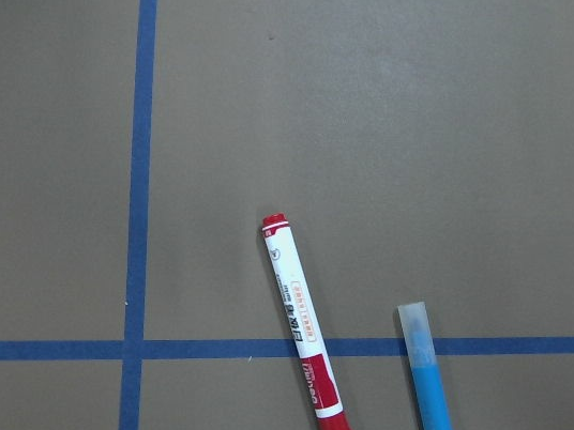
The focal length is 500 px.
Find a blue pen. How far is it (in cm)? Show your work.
Position in the image: (411, 315)
Edge pixels: (416, 393), (441, 388)
Size in the image = sqrt((441 - 416)^2 + (393 - 388)^2) = 25 px
Physical size: about 1.4 cm
Depth = focal length * physical size / size in the image = 500 * 1.4 / 25 = 28.0 cm
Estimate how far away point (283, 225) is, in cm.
27.8
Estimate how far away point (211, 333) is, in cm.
27.6
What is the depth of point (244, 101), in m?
0.298
